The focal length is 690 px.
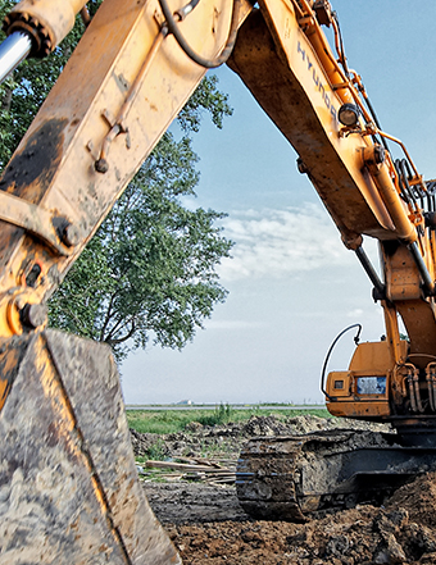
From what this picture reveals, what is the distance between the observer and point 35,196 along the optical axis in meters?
2.66

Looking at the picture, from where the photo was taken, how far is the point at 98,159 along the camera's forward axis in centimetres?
285

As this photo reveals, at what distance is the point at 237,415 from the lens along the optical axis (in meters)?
24.6

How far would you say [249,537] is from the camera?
17.8 ft

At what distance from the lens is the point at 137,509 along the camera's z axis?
2.34 metres

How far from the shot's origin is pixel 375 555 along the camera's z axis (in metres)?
4.11

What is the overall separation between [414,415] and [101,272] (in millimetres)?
7002

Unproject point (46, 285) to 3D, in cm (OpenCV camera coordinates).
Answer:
(-65, 1, 263)

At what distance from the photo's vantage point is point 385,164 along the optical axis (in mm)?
5943

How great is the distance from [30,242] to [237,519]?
5.62 m

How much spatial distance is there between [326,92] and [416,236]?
2.18 m

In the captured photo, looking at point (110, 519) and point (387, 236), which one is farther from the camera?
point (387, 236)

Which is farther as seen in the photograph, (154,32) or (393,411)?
(393,411)

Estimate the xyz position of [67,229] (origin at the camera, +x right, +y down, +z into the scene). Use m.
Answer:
(-0.58, -0.20, 2.68)

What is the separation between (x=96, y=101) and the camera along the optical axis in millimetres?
2895

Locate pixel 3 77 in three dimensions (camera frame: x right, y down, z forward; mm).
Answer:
(-776, -740, 2516)

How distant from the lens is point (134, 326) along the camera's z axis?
25.1 meters

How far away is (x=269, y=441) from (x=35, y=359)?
5154 mm

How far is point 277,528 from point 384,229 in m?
2.86

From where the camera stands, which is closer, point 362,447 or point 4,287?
point 4,287

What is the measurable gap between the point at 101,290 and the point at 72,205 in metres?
10.9

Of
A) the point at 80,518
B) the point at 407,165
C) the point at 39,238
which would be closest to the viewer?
the point at 80,518

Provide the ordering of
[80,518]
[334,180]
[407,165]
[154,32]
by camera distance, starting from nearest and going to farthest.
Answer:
[80,518] < [154,32] < [334,180] < [407,165]
